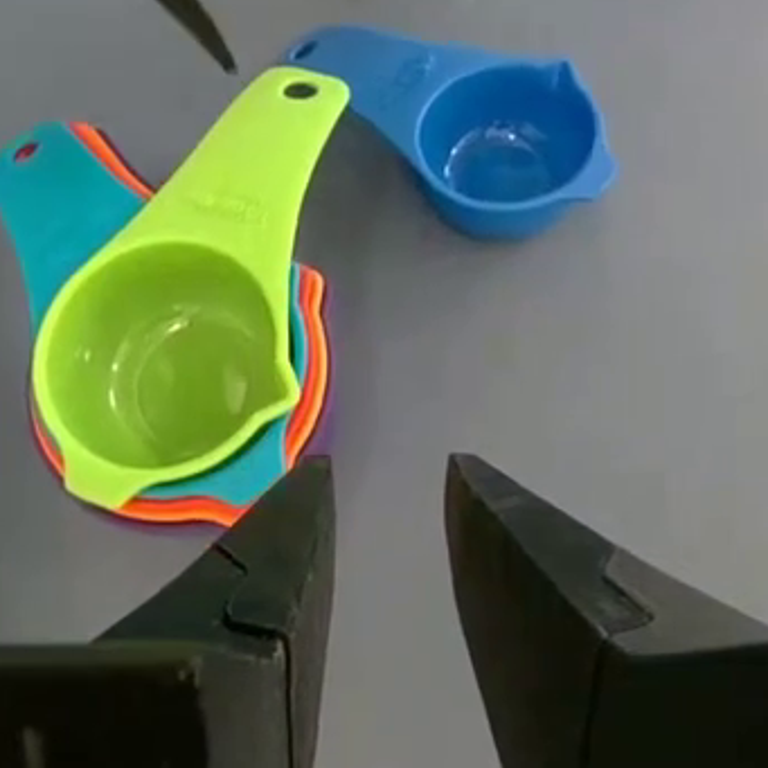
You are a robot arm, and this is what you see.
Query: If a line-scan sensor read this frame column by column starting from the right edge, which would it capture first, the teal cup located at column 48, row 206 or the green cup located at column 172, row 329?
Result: the green cup
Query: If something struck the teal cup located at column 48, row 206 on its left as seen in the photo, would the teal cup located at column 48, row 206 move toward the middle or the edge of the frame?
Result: the middle
